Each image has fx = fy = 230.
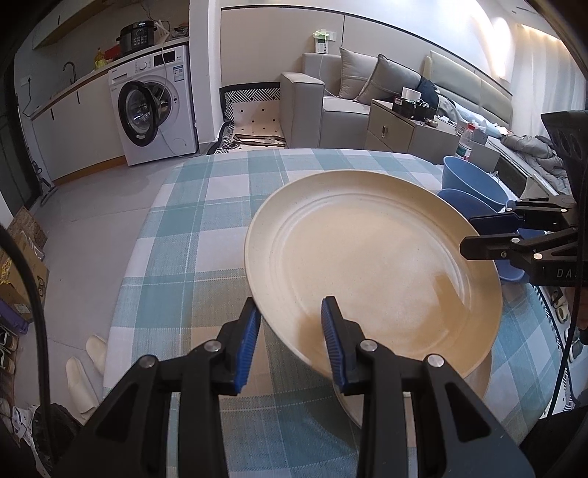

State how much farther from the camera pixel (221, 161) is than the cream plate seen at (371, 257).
0.283 metres behind.

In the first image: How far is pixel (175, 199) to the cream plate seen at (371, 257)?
I get 0.339 metres.

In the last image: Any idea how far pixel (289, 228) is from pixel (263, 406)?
I get 0.158 metres.

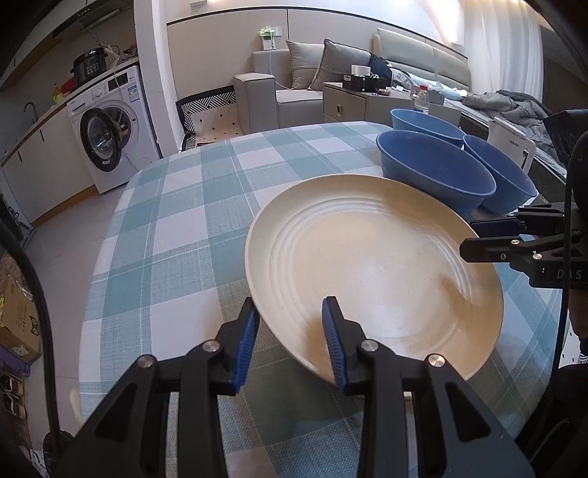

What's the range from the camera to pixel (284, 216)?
Its depth is about 0.178 metres.

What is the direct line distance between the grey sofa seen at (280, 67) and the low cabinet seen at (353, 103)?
It's about 1.126 metres.

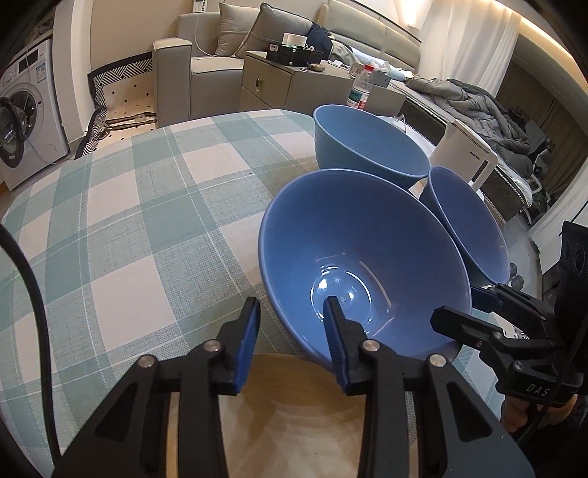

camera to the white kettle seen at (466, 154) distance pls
About 0.413 metres from the camera.

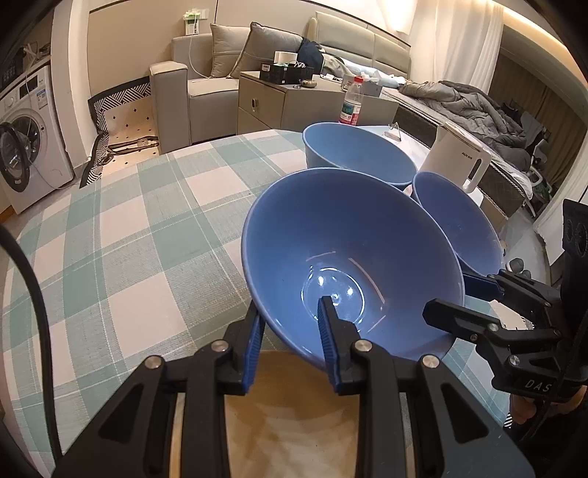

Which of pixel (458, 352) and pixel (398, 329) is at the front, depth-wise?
Pretty sure it's pixel (398, 329).

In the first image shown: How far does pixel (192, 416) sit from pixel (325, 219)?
About 0.167 metres apart.

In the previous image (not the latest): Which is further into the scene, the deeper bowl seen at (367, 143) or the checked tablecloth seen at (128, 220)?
That's the deeper bowl.

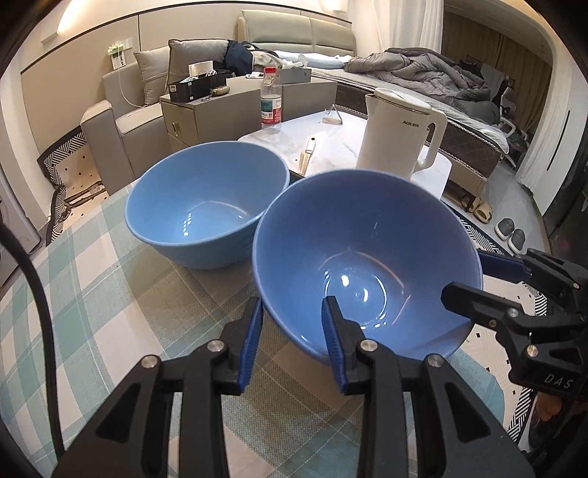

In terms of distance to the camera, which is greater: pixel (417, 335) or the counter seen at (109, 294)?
Farther: the counter seen at (109, 294)

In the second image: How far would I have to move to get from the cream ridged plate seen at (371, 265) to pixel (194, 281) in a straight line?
Straight line: 0.170 metres.

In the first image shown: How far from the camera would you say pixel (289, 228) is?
It's 0.173 metres away.

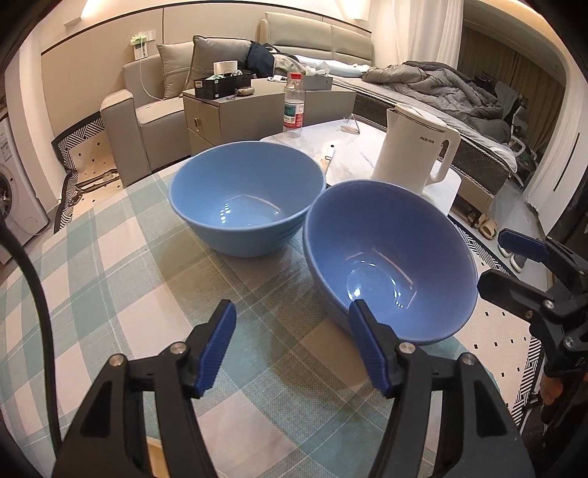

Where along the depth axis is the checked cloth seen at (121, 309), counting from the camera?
Roughly 0.197 metres from the viewpoint.

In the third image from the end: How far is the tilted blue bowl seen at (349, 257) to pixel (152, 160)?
Close to 0.374 metres.

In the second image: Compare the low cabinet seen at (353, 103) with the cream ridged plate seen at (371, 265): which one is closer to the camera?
The cream ridged plate.

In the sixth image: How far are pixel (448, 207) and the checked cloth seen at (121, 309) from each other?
roughly 0.755 metres

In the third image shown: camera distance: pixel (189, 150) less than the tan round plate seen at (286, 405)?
No.

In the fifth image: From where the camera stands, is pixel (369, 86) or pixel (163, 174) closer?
Should be pixel (163, 174).

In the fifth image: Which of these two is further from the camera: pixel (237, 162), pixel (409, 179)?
Looks like pixel (409, 179).

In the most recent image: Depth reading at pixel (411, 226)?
Around 0.223 metres.

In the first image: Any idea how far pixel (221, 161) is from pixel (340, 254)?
The distance is about 0.390 metres.

